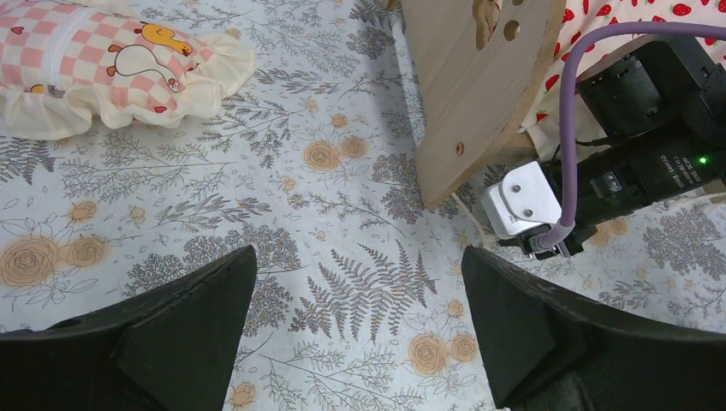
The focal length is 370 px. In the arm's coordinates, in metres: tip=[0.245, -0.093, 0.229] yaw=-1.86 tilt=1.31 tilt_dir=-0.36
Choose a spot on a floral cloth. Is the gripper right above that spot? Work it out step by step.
Floral cloth: pixel (283, 177)
Where the gripper would land: (303, 323)
Error right in the image: about -0.032 m
Error up in the image: about 0.149 m
Image right, in the arm's axes = (cos(yaw), sin(yaw)) = (cos(-1.86), sin(-1.86)) = (-0.285, -0.958)
Image up, in the arm's axes = (-sin(yaw), cos(yaw)) = (0.958, -0.285)
Move = error right * image right + error up * image up = -0.032 * (-0.285, -0.958) + 0.149 * (0.958, -0.285) = (0.152, -0.012) m
Target = tip + move = (0.245, -0.093) + (0.152, -0.012) = (0.397, -0.105) m
Length of the move = sqrt(0.152^2 + (-0.012)^2) = 0.152 m
Lined up (within 0.02 m)? 0.152 >= 0.02, so no
